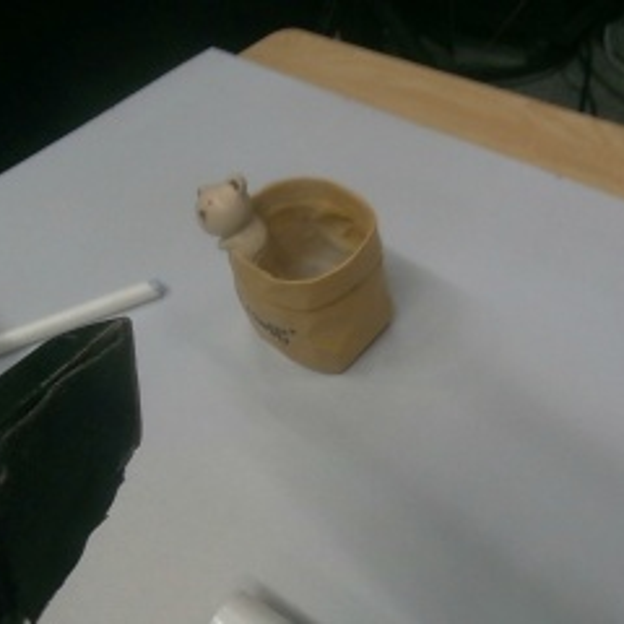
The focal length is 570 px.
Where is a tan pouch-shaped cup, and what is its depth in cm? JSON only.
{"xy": [310, 284], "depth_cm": 24.8}
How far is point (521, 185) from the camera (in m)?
0.375
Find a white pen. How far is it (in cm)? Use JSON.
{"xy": [146, 292], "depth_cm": 35.7}
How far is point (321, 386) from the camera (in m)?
0.303
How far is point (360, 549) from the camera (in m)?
0.247
